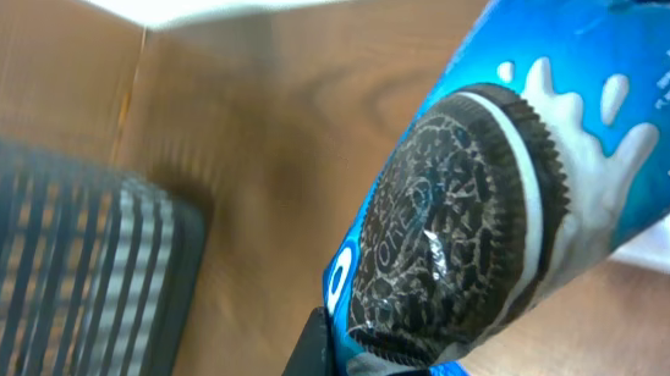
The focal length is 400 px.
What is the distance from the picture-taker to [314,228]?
361 mm

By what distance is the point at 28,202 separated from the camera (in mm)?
358

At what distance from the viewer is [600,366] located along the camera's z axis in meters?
0.199

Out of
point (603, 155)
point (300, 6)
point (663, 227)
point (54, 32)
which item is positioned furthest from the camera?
point (54, 32)

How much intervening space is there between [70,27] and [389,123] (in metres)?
0.651

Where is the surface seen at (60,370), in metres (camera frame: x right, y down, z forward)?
(-0.267, 0.179, 0.388)

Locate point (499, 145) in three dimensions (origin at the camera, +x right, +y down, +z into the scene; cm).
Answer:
(3.0, -0.8, 7.1)

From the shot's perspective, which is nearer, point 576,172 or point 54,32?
point 576,172

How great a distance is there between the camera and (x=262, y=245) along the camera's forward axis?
0.411m

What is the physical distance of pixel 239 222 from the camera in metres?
0.446

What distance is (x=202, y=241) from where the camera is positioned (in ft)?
1.594

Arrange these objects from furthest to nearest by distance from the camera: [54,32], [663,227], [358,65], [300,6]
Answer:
1. [54,32]
2. [300,6]
3. [358,65]
4. [663,227]

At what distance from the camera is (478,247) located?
69mm

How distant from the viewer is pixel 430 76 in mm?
299

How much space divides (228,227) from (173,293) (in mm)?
102

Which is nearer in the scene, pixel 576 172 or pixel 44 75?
pixel 576 172

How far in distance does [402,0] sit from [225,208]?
0.294 meters

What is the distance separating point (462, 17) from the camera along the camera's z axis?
287 mm

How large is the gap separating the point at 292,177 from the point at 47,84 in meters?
0.557

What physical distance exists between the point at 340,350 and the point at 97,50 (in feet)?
2.665

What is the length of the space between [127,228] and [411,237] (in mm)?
412

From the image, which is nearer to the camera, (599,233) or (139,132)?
(599,233)

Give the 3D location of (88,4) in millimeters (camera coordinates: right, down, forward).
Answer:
(-422, -316, 690)
